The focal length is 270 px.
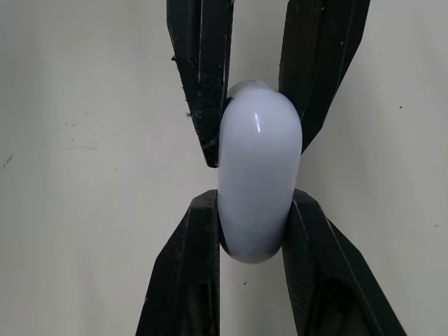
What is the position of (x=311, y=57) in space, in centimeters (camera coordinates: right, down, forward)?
(2.2, -2.9, 7.1)

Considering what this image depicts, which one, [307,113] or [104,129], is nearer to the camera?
[307,113]

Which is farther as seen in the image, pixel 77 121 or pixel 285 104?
pixel 77 121

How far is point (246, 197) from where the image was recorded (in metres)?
0.07

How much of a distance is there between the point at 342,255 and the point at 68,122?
193 mm

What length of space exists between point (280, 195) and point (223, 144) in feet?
0.06

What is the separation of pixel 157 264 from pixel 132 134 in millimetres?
137

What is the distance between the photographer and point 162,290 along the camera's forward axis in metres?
0.06

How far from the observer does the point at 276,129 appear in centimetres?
6.4

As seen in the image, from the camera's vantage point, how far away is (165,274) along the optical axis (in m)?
0.06

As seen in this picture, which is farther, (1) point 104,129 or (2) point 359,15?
(1) point 104,129

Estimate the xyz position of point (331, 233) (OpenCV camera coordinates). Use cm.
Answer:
(2.6, 1.5, 6.6)

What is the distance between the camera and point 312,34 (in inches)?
2.72

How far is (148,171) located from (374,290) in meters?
0.15

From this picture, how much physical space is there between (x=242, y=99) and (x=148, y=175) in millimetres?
125

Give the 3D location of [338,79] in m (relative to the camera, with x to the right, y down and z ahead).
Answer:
(0.030, -0.024, 0.072)

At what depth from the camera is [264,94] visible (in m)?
0.07

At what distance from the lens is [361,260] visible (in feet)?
0.21

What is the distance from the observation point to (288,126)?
6.5 centimetres

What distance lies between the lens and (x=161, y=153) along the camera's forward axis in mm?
182

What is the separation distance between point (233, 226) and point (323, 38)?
0.05 m
